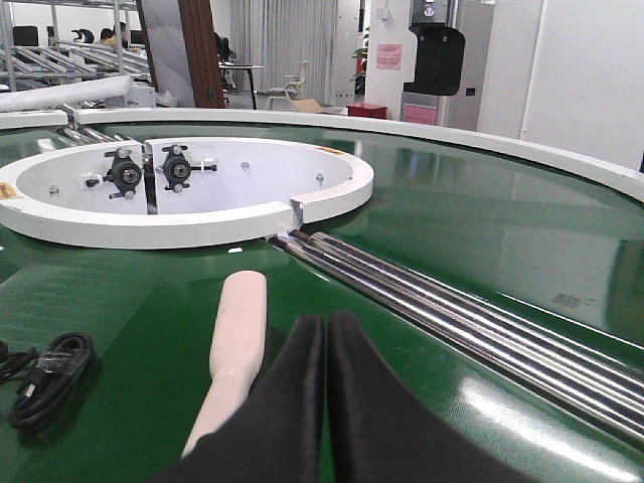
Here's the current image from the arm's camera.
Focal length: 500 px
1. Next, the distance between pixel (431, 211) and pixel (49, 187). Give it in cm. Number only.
67
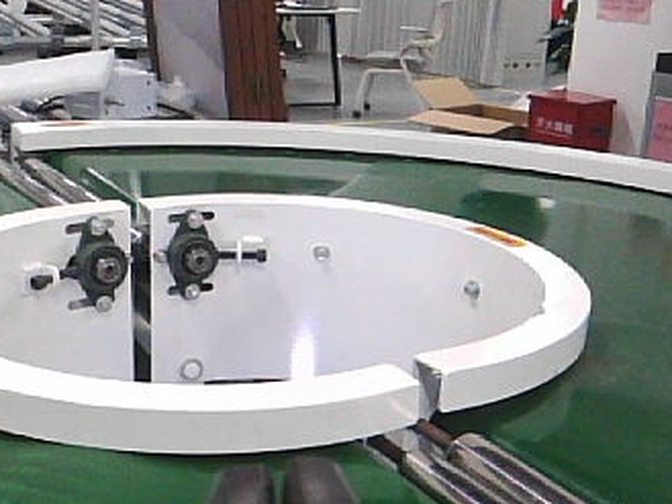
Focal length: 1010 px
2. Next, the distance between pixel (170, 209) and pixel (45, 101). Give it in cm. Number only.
101
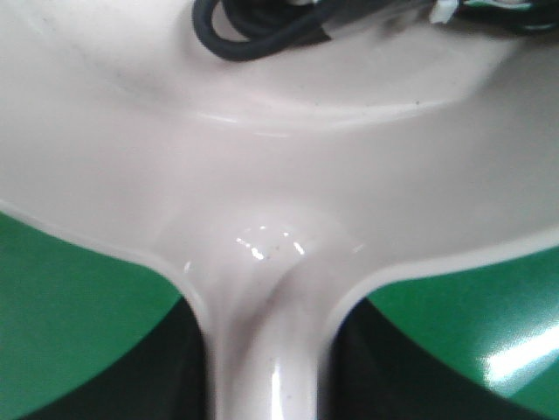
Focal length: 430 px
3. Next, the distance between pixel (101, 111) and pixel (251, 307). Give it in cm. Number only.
8
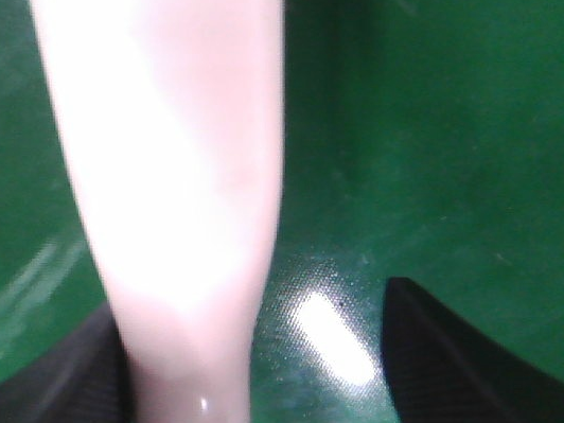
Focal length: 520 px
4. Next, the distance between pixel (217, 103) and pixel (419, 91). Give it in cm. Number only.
8
